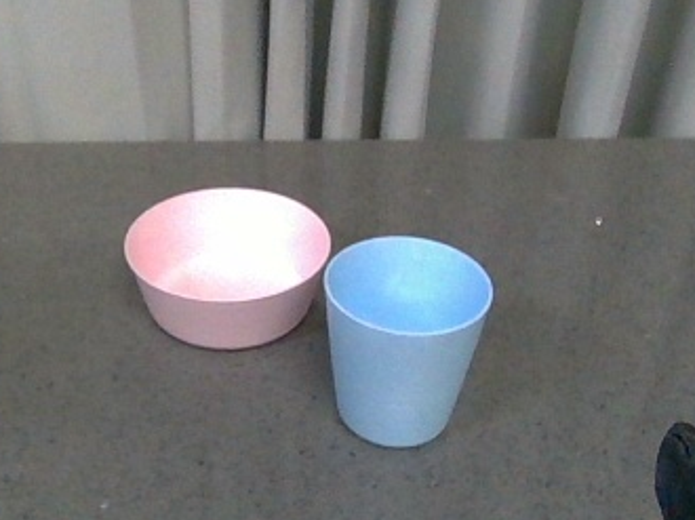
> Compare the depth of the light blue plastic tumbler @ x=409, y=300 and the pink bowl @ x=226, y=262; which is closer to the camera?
The light blue plastic tumbler is nearer.
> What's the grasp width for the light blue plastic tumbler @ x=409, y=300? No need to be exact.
Probably around 7 centimetres.
